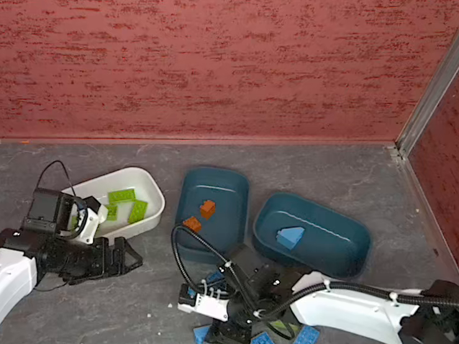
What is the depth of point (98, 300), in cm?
94.6
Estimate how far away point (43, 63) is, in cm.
108.8
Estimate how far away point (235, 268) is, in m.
0.719
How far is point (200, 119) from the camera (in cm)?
122.7
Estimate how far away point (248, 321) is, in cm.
76.5
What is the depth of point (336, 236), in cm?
105.3
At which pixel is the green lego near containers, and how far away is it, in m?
(119, 196), 1.124 m
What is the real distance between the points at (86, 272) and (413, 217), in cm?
81.2
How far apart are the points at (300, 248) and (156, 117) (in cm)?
51.0
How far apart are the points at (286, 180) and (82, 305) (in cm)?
60.1
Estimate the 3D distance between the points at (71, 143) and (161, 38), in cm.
41.1
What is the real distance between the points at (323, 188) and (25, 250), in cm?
80.7
